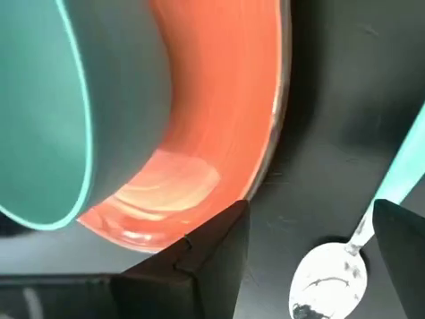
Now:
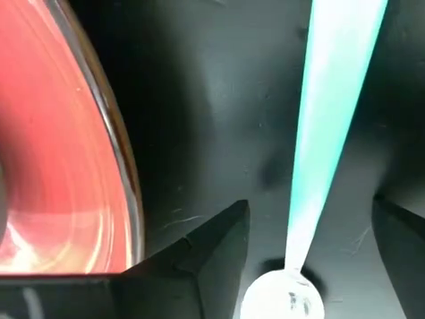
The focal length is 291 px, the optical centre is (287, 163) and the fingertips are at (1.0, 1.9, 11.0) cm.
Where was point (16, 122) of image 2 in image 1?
[199, 71]
